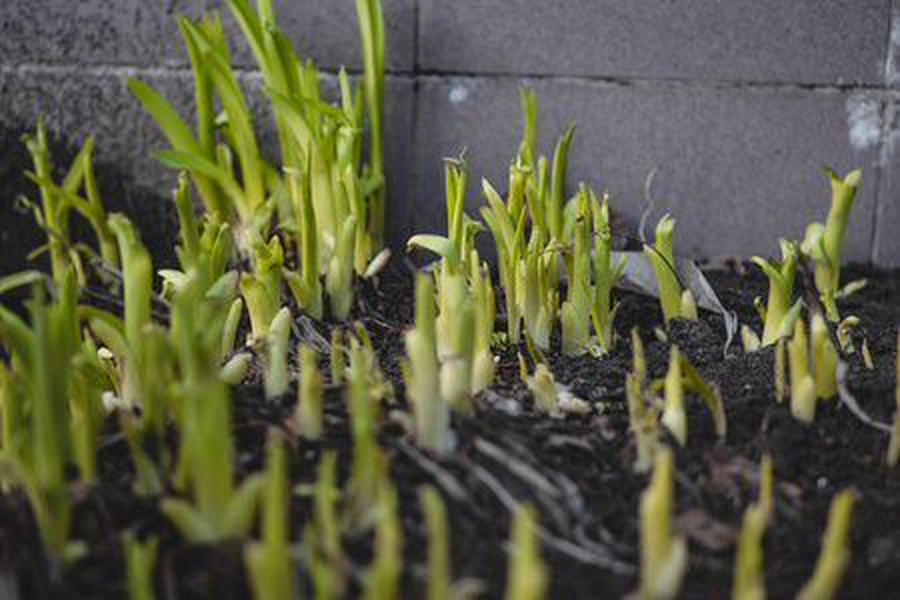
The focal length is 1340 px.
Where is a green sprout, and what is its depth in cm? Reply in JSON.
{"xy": [205, 421], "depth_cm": 59.1}
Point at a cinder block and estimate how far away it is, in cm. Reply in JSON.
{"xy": [671, 135], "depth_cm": 128.7}
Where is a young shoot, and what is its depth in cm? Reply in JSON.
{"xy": [427, 375], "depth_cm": 67.8}
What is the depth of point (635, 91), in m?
1.281
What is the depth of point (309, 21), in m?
1.304
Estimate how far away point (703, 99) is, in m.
1.276
